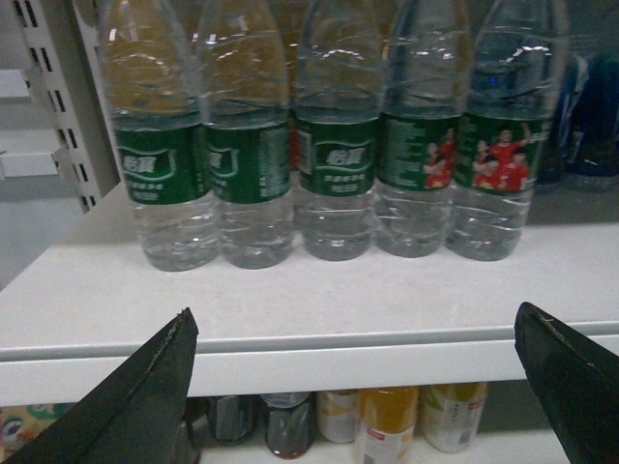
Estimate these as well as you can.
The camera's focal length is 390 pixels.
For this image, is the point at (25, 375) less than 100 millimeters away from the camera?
Nope.
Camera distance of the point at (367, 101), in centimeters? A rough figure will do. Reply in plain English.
Along the camera's viewing axis, the point at (367, 101) is 27 centimeters out.
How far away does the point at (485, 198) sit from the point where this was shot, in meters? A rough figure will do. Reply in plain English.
In this image, the depth of the point at (485, 198) is roughly 0.30 meters.
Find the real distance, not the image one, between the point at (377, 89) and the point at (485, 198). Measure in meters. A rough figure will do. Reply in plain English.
A straight line from the point at (377, 89) to the point at (485, 198) would be 0.12 meters long.
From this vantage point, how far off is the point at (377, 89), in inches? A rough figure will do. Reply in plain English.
Seen from the camera, the point at (377, 89) lies at a depth of 11 inches.
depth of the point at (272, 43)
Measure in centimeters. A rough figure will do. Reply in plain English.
In this image, the depth of the point at (272, 43) is roughly 25 centimeters.
